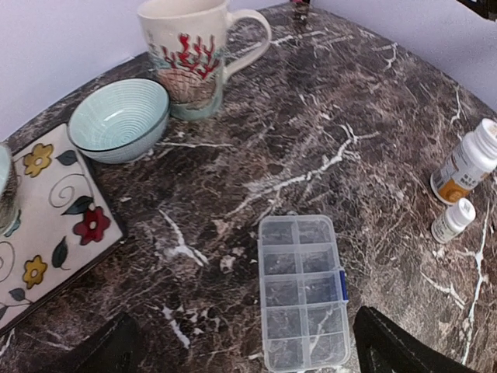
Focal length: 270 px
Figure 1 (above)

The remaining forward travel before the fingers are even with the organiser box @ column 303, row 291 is 0.09 m.
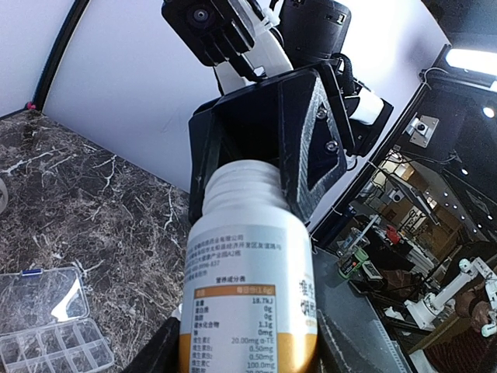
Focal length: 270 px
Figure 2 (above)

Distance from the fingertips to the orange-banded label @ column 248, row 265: 0.04 m.
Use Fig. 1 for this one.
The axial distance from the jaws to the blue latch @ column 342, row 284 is 0.09 m.
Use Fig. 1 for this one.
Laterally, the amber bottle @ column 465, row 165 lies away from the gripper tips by 0.23 m to the right.
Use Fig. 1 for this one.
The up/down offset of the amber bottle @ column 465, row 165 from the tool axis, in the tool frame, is 0.02 m up.
